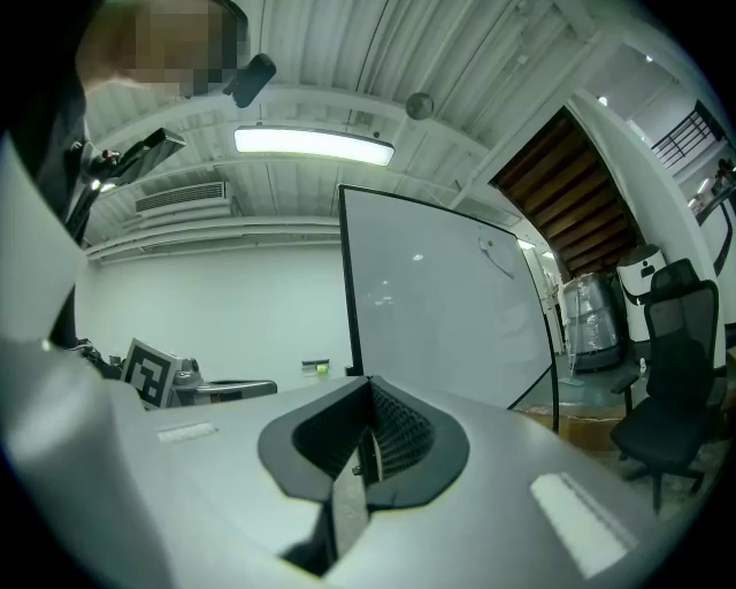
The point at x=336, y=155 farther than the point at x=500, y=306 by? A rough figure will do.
About 19 in.
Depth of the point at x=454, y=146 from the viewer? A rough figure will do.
About 54 in.
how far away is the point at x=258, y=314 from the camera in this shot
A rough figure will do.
About 71 in.
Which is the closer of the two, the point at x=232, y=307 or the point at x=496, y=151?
The point at x=496, y=151.
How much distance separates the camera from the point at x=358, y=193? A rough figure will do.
About 22 in.
